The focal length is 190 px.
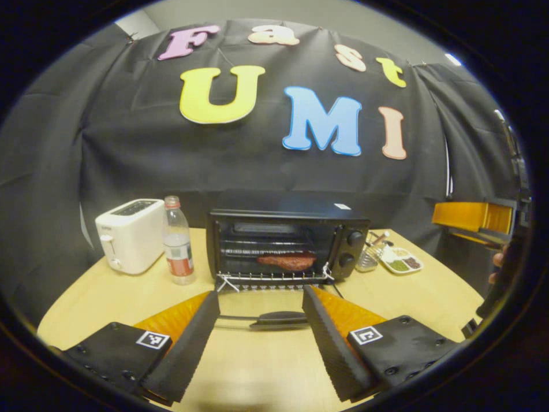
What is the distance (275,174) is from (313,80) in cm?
53.6

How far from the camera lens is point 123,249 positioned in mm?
330

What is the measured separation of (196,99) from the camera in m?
0.576

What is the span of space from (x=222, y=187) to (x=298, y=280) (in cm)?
48.7

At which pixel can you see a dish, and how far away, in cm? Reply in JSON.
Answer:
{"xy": [400, 262], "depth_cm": 49.7}

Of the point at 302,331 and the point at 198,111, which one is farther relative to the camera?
the point at 198,111

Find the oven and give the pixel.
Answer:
(289, 244)

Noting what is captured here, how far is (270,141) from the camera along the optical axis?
2.254 ft

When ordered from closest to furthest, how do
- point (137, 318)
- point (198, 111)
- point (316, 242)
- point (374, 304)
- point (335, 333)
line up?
point (335, 333), point (137, 318), point (374, 304), point (316, 242), point (198, 111)

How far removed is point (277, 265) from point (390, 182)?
77.2 centimetres

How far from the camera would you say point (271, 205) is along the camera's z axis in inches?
16.97

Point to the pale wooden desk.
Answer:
[403,293]

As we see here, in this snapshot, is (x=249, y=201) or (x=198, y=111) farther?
(x=198, y=111)

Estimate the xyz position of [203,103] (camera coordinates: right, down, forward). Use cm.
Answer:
(-26.7, -46.7, 58.8)

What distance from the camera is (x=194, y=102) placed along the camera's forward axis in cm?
57.9

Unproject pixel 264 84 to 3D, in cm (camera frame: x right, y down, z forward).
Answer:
(-2.5, -57.5, 60.9)

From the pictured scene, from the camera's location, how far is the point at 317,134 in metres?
0.707

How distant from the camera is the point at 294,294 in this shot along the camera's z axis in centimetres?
39.3

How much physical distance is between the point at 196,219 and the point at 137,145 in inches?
17.73

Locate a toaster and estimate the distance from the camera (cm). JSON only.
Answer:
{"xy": [130, 234], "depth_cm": 34.0}

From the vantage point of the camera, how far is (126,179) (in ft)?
1.961
